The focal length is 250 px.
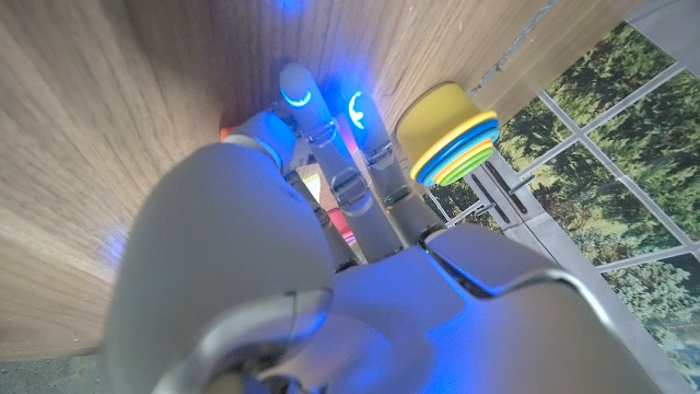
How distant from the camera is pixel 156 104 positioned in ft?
0.36

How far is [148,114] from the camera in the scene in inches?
4.40

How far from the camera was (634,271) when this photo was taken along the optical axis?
1.286 ft

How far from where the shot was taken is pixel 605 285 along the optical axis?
424 millimetres

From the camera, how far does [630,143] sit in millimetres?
361

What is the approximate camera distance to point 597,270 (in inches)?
16.82

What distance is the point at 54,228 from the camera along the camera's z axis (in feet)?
0.46

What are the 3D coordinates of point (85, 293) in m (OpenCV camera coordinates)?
(-0.233, 0.075, 0.221)

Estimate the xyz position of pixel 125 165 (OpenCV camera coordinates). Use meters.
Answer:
(-0.115, -0.018, 0.129)

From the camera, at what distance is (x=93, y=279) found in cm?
20.6

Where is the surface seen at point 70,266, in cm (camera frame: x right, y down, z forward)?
(-19.8, 4.2, 17.8)

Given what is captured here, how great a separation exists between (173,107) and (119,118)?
2.1cm

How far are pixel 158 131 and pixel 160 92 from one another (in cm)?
2.3

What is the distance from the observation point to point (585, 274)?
1.445ft
